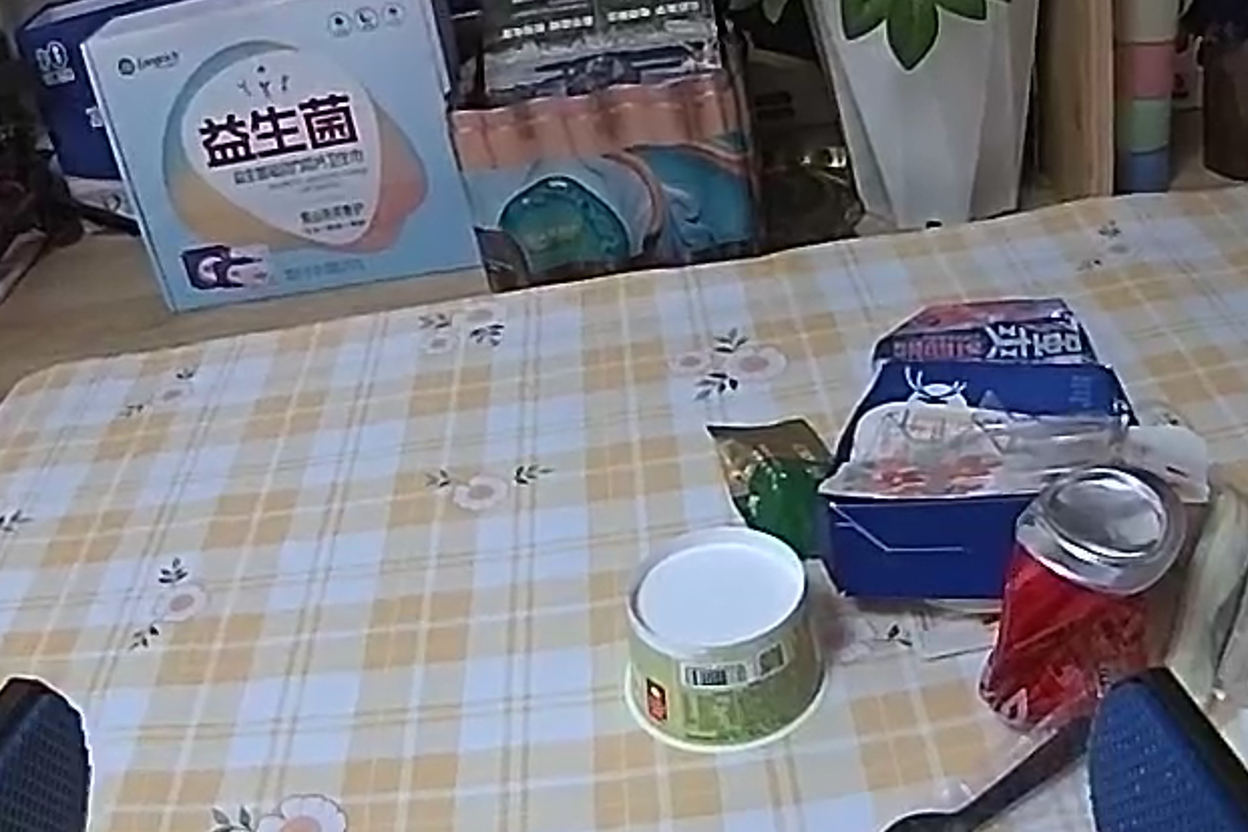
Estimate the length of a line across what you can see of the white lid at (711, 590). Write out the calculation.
Actual size ≈ 7.1 cm
Endpoints: (633, 617), (801, 561)
Apparent size = √((801 - 633)² + (617 - 561)²) = 177 px
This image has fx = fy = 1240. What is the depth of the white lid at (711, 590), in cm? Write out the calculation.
Depth = focal length × actual size / apparent size = 1240 × 7.1 / 177 = 49.7 cm
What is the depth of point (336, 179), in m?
0.920
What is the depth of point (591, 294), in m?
0.824
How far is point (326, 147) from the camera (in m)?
0.908
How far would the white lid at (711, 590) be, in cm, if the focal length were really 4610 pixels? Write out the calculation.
Depth = focal length × actual size / apparent size = 4610 × 7.1 / 177 = 184.9 cm
